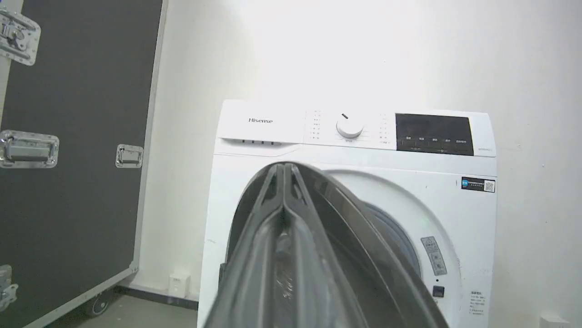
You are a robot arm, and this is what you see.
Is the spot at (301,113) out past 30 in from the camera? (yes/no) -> no
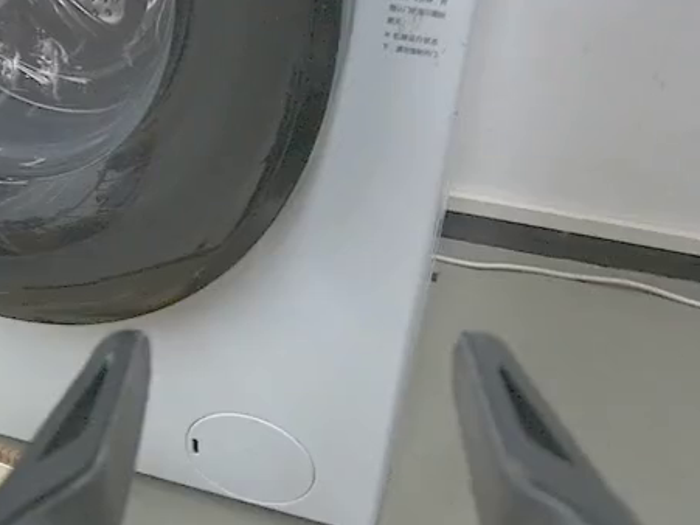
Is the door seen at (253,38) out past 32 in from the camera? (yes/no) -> no
